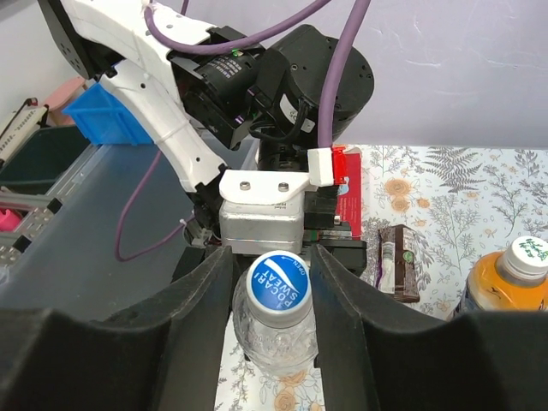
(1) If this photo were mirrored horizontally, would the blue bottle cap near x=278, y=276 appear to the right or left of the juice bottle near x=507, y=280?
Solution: right
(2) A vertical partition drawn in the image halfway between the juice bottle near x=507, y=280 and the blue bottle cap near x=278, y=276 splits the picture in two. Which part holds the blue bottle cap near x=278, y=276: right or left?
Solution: left
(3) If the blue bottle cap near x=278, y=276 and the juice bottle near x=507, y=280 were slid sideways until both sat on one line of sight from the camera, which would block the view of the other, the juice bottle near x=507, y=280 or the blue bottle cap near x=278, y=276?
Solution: the blue bottle cap
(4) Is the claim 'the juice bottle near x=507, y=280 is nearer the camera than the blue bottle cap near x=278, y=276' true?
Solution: no
